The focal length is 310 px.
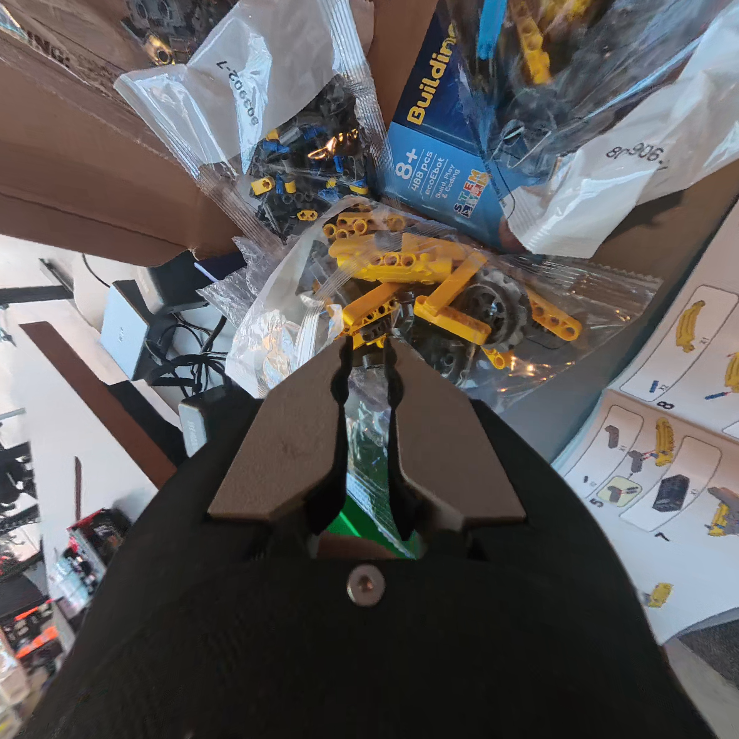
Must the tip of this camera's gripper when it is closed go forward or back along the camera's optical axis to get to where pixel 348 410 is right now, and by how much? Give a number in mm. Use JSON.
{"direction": "forward", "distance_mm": 26}

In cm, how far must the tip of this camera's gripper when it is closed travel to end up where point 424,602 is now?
11.6

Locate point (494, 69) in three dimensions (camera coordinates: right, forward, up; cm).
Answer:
(5.8, 14.4, 14.0)

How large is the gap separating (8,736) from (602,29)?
6829 mm

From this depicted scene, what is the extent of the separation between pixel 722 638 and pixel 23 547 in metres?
4.62

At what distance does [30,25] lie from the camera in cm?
13.8

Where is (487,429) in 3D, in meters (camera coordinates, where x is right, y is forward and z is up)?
(0.032, 0.085, -0.016)

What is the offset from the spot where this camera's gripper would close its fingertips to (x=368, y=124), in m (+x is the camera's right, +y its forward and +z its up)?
(-0.001, 0.034, 0.132)

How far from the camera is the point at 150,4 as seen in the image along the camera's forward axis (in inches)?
5.98

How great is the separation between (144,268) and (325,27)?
23.7 cm

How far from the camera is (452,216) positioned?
203 millimetres

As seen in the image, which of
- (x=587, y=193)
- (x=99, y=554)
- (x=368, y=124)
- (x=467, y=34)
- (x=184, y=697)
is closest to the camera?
(x=184, y=697)

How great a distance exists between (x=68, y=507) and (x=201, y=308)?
22.93 inches

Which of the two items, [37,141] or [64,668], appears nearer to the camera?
[64,668]

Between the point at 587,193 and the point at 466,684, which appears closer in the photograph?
the point at 466,684

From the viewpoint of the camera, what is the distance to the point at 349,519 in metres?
0.20

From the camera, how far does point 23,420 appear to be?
3.03 m

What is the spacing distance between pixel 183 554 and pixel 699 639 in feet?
4.66

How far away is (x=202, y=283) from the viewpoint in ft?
1.02

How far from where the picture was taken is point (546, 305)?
0.14m

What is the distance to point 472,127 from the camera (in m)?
0.18

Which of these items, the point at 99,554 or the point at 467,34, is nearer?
the point at 467,34

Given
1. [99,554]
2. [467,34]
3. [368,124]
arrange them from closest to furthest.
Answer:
[467,34] < [368,124] < [99,554]

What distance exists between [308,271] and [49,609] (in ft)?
19.04

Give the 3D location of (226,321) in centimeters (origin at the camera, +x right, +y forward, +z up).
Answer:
(-15.0, 32.4, 5.0)

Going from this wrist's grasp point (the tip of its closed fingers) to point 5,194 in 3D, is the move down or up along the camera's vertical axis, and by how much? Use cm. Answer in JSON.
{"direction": "up", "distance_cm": 9.7}

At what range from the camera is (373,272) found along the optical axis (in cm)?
15.4
